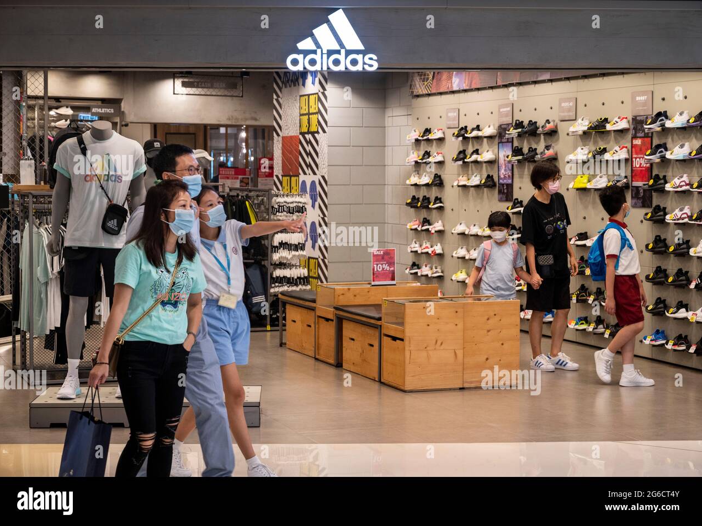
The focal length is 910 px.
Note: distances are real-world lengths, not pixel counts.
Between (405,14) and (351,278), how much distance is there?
7.36 m

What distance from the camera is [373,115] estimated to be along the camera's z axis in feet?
42.9

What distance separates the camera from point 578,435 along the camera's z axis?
603 cm

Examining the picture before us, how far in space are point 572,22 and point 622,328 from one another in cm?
295

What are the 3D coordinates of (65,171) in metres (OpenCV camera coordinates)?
(-2.03, -0.65, 6.47)

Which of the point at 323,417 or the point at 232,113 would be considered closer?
the point at 323,417

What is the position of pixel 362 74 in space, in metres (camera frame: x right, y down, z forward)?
(0.17, -2.68, 12.93)

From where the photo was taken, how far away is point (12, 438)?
19.4 feet

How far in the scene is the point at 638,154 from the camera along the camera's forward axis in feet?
30.1

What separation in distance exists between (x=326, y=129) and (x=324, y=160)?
426mm

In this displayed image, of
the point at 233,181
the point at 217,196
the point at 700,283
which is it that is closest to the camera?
the point at 217,196

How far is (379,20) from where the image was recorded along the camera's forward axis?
220 inches

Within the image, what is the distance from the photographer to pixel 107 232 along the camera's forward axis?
636 centimetres

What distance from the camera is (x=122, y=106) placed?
53.3ft

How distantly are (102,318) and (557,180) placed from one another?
4146 millimetres

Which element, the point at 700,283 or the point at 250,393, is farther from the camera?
the point at 700,283

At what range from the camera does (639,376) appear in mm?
7757

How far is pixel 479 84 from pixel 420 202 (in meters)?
1.95

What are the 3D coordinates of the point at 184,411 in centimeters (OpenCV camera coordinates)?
(-114, 101, 621)

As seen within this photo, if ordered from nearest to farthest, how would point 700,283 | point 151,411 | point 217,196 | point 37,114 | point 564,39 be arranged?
point 151,411, point 217,196, point 564,39, point 700,283, point 37,114

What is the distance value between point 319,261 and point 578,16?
23.2 ft

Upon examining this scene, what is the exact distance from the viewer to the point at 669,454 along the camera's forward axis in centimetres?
549

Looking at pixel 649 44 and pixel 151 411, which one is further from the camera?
pixel 649 44
